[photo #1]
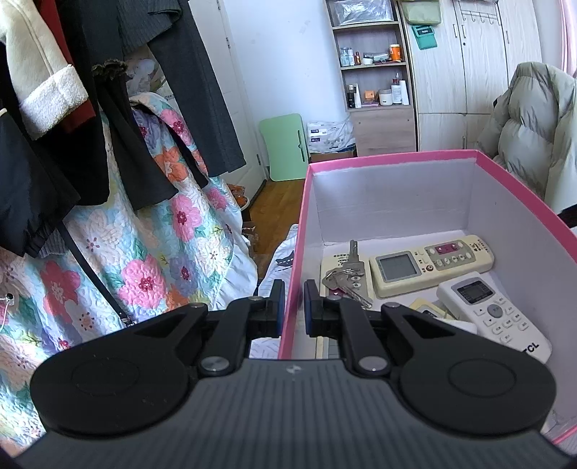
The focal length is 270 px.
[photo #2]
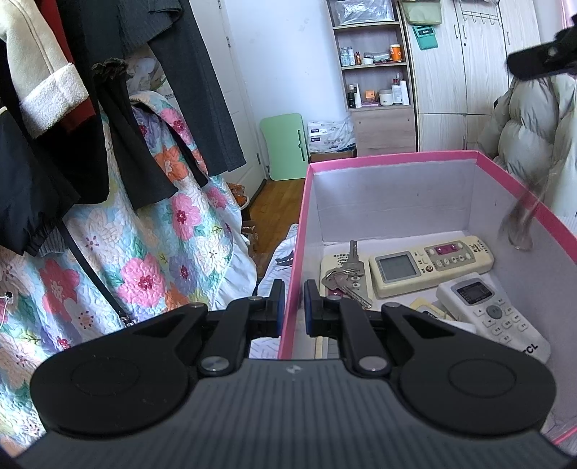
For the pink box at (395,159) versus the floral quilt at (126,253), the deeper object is the floral quilt.
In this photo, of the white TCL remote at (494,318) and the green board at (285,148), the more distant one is the green board.
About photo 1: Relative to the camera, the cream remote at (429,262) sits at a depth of 0.249 meters.
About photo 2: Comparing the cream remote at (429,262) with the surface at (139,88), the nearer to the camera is the cream remote at (429,262).
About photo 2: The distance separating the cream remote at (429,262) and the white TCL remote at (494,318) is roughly 0.099 meters.
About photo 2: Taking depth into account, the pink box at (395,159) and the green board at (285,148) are 2.126 meters apart.
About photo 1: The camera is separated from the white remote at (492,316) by 0.161 meters.
